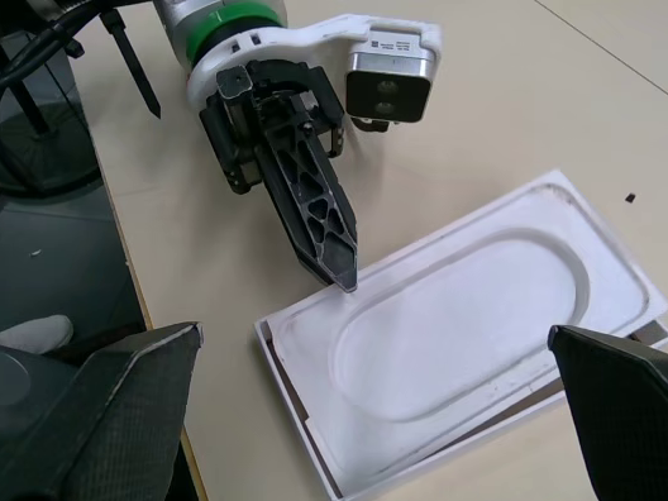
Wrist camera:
Query: How wide is the white box at (311, 434), for grasping purposes? Measure in m. Use a full sentence.
Result: The width of the white box at (311, 434) is 0.096 m.
